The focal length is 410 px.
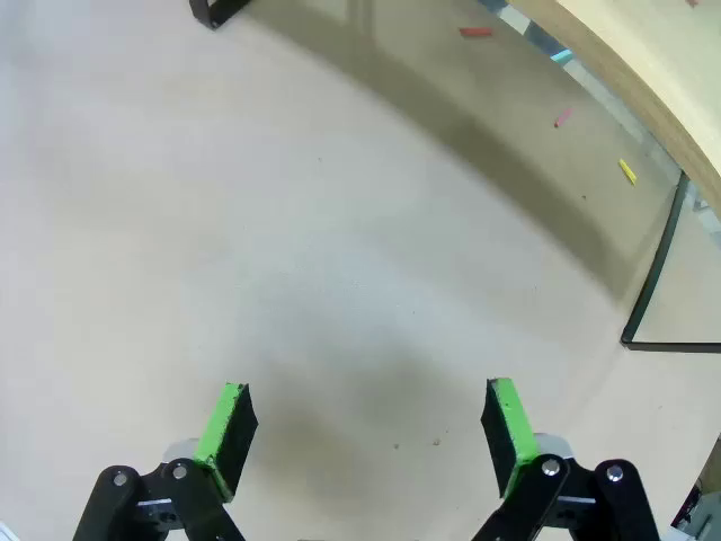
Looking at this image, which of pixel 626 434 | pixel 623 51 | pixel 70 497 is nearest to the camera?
pixel 623 51

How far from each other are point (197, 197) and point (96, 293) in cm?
9.3

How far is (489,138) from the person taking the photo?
0.265m

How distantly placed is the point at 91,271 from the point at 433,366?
0.753 feet

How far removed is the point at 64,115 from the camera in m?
0.231

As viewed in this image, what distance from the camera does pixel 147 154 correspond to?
237 millimetres

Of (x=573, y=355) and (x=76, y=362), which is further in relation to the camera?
(x=573, y=355)

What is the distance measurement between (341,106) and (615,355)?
0.268 metres

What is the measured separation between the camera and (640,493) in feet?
0.225

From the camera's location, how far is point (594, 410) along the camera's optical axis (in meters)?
0.258

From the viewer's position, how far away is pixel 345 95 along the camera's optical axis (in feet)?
0.837

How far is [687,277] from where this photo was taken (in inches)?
11.02

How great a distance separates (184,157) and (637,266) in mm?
342

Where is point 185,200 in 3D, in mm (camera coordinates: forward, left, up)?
(237, 110, 49)

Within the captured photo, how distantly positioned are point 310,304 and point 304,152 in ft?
0.314

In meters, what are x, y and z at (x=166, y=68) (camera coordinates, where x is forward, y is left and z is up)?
(0.242, 0.140, 0.151)

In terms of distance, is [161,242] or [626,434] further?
[626,434]

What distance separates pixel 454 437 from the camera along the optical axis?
0.245 meters

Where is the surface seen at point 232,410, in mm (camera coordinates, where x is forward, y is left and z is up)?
(115, 39, -40)

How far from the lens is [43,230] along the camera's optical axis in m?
0.223

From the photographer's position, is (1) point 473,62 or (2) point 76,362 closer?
(2) point 76,362

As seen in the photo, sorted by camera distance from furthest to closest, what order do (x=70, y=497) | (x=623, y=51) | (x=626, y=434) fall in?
(x=626, y=434) > (x=70, y=497) > (x=623, y=51)

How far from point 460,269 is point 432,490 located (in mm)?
146
